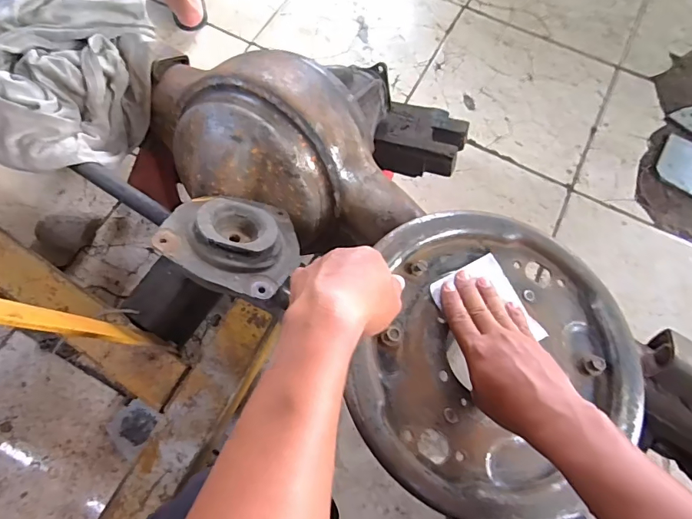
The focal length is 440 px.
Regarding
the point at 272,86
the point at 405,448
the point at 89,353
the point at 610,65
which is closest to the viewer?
the point at 405,448

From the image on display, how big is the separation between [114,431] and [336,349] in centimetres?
59.5

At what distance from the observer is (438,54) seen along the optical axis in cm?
108.7

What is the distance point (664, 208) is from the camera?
99.2 centimetres

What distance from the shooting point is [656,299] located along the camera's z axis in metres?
0.896

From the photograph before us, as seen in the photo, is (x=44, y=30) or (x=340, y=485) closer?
(x=44, y=30)

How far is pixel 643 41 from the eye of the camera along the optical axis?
1198 mm

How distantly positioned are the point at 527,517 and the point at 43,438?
706 millimetres

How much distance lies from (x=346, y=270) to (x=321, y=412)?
10.6 centimetres

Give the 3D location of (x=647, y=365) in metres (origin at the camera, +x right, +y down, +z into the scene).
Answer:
(0.313, 0.112, 0.487)

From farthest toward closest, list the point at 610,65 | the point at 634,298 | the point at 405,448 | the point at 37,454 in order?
the point at 610,65 → the point at 634,298 → the point at 37,454 → the point at 405,448

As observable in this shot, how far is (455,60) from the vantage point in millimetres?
1083

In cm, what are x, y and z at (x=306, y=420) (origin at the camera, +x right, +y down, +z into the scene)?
(-2.4, 9.5, 25.5)

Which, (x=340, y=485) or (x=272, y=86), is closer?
(x=272, y=86)

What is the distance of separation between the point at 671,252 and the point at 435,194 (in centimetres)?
46.7

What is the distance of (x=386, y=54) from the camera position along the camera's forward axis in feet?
3.538

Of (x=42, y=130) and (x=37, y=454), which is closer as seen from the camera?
(x=42, y=130)

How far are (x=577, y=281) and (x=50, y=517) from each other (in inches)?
31.49

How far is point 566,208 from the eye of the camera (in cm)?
95.8

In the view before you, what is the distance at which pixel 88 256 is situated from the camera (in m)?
0.793

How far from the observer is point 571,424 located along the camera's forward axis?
0.335 meters

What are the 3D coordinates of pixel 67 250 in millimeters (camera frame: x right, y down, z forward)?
(-526, -16, 787)

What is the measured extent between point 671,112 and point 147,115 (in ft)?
3.733
